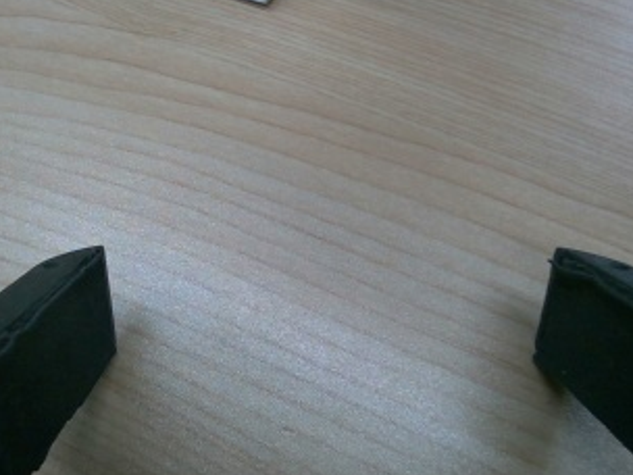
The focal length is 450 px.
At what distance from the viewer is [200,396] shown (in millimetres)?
95

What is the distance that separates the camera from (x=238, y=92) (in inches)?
5.13

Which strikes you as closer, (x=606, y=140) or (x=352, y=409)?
(x=352, y=409)

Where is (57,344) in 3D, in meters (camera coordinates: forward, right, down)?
(0.066, -0.039, 0.016)

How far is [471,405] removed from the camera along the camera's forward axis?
0.098 meters

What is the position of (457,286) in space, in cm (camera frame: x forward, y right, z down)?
(10.9, 3.3, 1.2)

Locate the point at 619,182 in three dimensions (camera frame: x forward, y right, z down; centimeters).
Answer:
(12.4, 8.0, -1.5)

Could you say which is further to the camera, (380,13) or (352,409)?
(380,13)

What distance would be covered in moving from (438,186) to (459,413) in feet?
0.182

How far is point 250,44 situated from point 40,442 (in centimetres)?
11.9

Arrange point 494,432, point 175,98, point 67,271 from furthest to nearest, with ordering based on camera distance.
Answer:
point 175,98 > point 494,432 > point 67,271

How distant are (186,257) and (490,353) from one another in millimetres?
73

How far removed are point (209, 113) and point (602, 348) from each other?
106 millimetres

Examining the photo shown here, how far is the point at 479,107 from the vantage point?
0.133 m

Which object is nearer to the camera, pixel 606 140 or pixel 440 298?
pixel 440 298

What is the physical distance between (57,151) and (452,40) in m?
0.122

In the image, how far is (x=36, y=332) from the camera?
0.201 feet

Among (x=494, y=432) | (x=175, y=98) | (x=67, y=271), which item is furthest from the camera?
(x=175, y=98)

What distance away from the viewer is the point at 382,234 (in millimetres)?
114

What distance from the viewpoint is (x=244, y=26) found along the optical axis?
142 mm

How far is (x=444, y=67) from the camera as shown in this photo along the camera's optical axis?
138 mm

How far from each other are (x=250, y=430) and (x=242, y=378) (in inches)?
0.42

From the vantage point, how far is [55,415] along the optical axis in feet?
0.218
